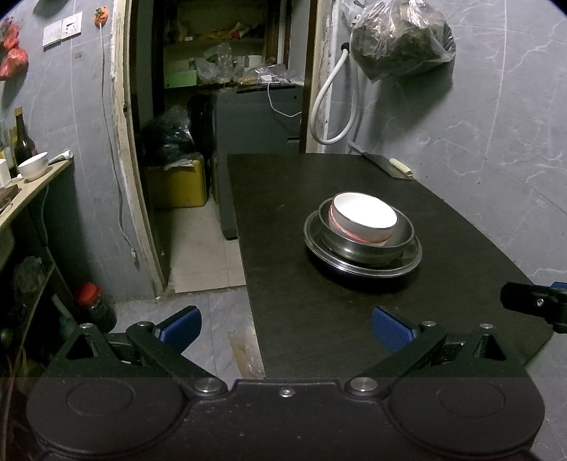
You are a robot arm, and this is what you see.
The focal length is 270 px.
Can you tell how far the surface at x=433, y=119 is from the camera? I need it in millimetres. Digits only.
544
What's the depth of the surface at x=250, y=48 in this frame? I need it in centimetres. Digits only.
166.1
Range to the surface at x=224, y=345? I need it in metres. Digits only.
1.045
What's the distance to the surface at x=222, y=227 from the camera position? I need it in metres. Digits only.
1.571
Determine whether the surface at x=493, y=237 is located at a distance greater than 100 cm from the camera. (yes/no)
no
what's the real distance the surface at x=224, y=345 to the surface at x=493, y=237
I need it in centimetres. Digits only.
102.8
